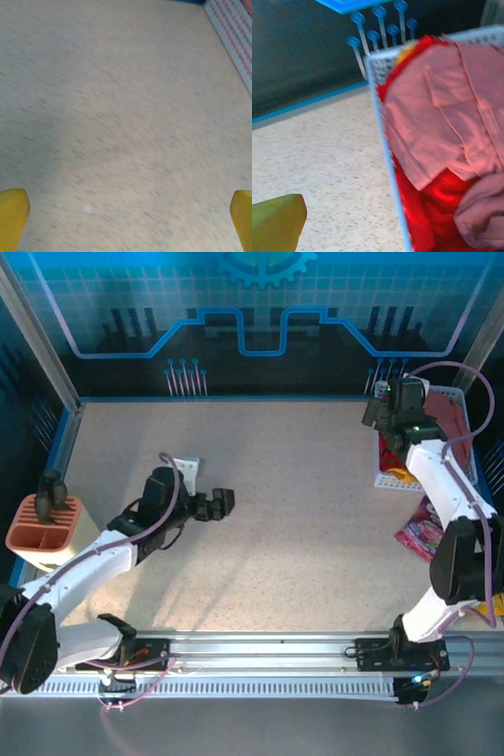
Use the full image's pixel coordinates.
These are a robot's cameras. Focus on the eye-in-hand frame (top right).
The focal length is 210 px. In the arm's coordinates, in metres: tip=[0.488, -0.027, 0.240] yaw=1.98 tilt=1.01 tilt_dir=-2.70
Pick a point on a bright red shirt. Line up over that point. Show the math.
Bright red shirt: at (445, 210)
Going straight down, the gripper lands at: (414, 231)
Gap right in the image ≈ 0.036 m
Gap up in the image ≈ 0.023 m
Image right, in the arm's axes = (cos(yaw), sin(yaw)) = (cos(1.98), sin(1.98)) = (-0.398, 0.917)
Image up, in the arm's axes = (-sin(yaw), cos(yaw)) = (-0.917, -0.398)
Move = gap right × image right + gap up × image up = 0.036 × (-0.398, 0.917) + 0.023 × (-0.917, -0.398) = (-0.035, 0.024) m
Target = tip + move = (0.488, -0.027) + (-0.035, 0.024) = (0.453, -0.003) m
Distance to move = √((-0.035)² + 0.024²) = 0.042 m
Lined up already (within 0.02 m)? 0.042 ≥ 0.02, so no
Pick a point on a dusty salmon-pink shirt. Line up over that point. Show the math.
Dusty salmon-pink shirt: at (466, 115)
Going straight down, the gripper lands at: (414, 231)
Gap right in the image ≈ 0.067 m
Gap up in the image ≈ 0.122 m
Image right, in the arm's axes = (cos(yaw), sin(yaw)) = (cos(1.98), sin(1.98)) = (-0.398, 0.917)
Image up, in the arm's axes = (-sin(yaw), cos(yaw)) = (-0.917, -0.398)
Move = gap right × image right + gap up × image up = 0.067 × (-0.398, 0.917) + 0.122 × (-0.917, -0.398) = (-0.139, 0.013) m
Target = tip + move = (0.488, -0.027) + (-0.139, 0.013) = (0.349, -0.014) m
Distance to move = √((-0.139)² + 0.013²) = 0.140 m
Lined up already (within 0.02 m)? 0.140 ≥ 0.02, so no
